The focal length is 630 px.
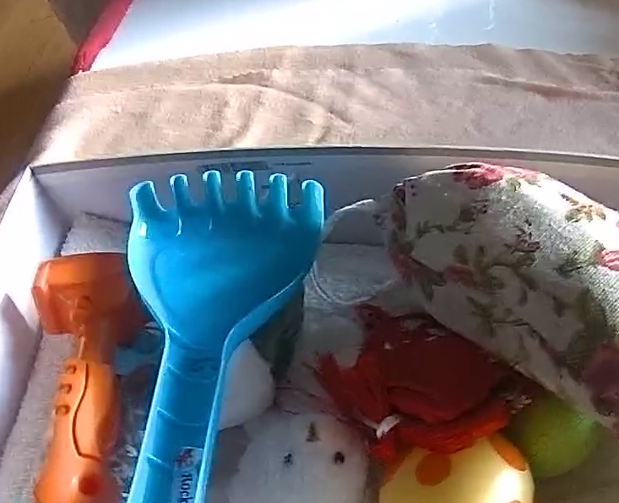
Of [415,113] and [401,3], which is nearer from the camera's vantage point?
[415,113]

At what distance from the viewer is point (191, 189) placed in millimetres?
324

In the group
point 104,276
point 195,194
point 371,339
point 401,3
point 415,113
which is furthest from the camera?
point 401,3

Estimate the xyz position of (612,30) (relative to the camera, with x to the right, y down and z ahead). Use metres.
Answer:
(0.283, -0.223, 0.527)

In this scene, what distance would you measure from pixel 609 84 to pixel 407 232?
342 mm

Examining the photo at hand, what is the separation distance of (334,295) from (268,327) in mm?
70

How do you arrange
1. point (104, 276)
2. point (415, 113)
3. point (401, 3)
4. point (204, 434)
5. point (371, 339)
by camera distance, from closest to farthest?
point (204, 434) → point (371, 339) → point (104, 276) → point (415, 113) → point (401, 3)

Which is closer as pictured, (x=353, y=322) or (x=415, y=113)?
(x=353, y=322)

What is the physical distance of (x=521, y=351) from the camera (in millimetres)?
203

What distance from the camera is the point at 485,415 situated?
0.215 m

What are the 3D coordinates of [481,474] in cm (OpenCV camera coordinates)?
(6.4, 8.0, 21.4)

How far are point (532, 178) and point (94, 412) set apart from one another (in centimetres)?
19.4

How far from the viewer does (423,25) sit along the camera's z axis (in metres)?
0.545

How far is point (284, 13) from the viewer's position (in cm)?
58.0

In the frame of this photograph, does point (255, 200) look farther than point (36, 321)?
No

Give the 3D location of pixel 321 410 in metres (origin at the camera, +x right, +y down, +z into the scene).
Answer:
(0.005, 0.068, 0.266)

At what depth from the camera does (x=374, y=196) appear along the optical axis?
1.054 ft

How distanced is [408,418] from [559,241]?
3.44 inches

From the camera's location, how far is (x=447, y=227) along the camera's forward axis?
22.4cm

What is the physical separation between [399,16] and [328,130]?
172 mm

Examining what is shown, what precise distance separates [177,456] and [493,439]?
0.388 ft

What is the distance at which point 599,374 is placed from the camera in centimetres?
17.3

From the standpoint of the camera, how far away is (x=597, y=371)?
0.569ft
